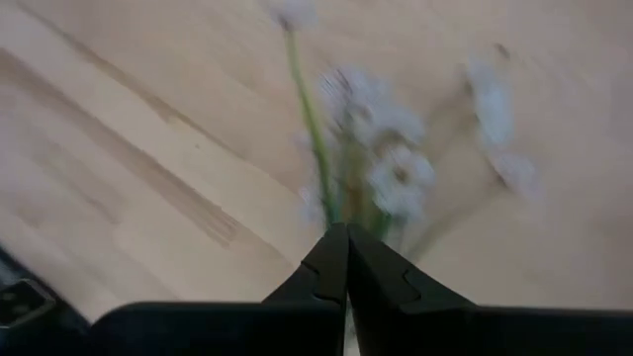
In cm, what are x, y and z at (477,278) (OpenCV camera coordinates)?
(11.0, 6.9, 21.9)

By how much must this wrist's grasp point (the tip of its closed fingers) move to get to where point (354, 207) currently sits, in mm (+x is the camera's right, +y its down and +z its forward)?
(16, 2, 123)

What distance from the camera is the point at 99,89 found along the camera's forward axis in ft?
0.918

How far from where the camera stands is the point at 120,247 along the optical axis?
11.64 inches

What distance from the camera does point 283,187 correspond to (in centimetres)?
24.7

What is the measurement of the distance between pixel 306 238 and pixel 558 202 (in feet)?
0.565

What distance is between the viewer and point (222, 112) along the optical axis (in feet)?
0.827

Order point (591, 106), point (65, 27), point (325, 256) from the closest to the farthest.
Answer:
point (325, 256)
point (591, 106)
point (65, 27)

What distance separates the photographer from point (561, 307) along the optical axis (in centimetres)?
20.9

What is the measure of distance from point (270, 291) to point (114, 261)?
15.9 cm

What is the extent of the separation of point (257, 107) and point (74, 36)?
188 millimetres

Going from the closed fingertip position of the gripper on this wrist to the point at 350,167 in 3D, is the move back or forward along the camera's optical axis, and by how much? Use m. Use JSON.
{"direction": "forward", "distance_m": 0.121}

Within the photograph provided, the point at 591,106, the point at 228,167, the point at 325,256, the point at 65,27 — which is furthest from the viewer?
the point at 65,27

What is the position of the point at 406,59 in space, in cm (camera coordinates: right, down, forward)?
(5.9, -8.0, 21.3)

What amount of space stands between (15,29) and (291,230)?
0.321 metres

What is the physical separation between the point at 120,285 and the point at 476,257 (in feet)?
1.027

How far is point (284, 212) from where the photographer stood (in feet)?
0.819

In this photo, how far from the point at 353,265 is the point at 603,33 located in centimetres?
21.4

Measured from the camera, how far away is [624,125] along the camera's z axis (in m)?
0.187

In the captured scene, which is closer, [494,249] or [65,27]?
[494,249]

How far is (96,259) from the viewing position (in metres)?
0.305

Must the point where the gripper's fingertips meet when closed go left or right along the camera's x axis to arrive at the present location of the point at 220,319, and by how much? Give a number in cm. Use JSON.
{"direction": "left", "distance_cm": 2.1}

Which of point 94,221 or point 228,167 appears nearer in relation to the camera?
point 228,167

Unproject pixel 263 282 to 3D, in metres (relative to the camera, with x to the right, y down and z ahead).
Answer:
(-0.045, 0.085, 0.263)

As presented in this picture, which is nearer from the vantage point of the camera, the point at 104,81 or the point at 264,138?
the point at 264,138

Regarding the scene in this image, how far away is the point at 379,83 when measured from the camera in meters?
0.219

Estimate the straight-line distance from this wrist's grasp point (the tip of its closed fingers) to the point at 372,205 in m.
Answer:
0.122
